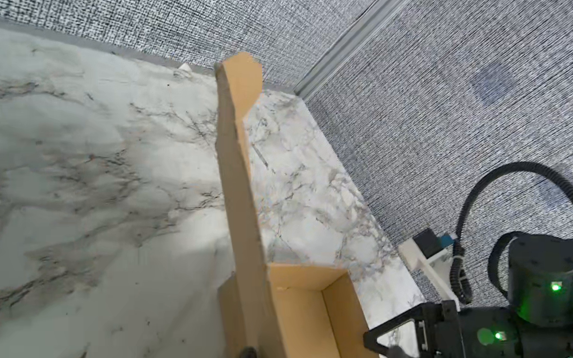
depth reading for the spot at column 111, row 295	242 mm
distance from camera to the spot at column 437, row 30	649 mm
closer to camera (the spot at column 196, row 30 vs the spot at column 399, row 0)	The spot at column 196, row 30
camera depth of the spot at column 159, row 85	406 mm
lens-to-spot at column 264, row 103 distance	591 mm
